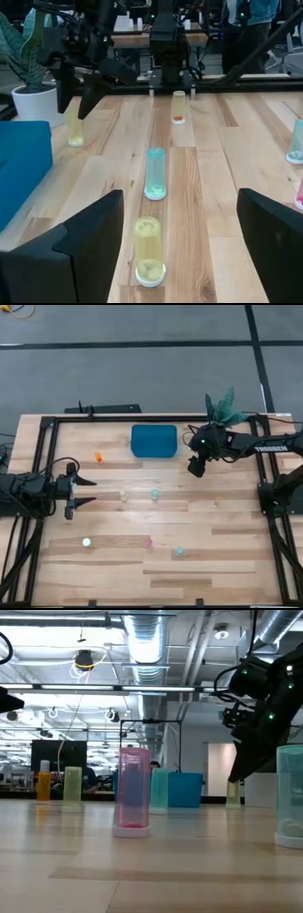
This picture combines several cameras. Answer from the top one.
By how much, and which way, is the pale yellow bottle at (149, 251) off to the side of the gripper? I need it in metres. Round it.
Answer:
left: 0.02
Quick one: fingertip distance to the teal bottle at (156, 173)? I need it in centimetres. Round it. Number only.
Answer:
23
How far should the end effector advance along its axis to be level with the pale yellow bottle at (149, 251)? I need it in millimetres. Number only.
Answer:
88
